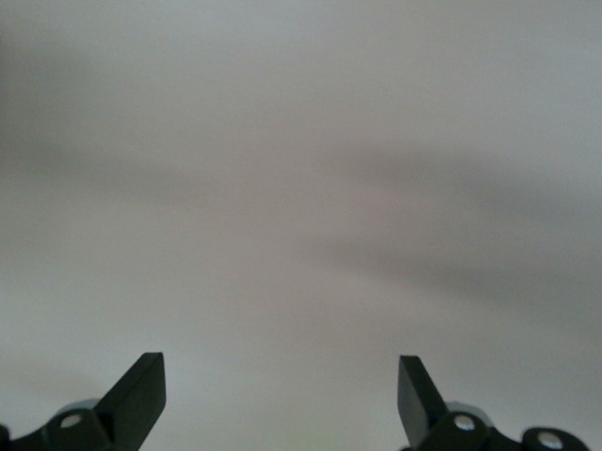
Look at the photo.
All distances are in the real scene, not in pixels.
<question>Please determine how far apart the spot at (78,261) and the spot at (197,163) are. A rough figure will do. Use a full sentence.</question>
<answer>Between the spot at (78,261) and the spot at (197,163), the distance is 20cm.</answer>
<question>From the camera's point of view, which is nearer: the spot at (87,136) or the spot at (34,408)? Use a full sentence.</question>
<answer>Of the spot at (87,136) and the spot at (34,408), the one in front from the camera's view is the spot at (87,136).</answer>
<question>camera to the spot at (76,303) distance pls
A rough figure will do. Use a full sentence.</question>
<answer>The distance from the camera to the spot at (76,303) comes out to 50cm.</answer>
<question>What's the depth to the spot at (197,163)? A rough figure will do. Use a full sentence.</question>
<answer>The estimated depth of the spot at (197,163) from the camera is 42cm.</answer>
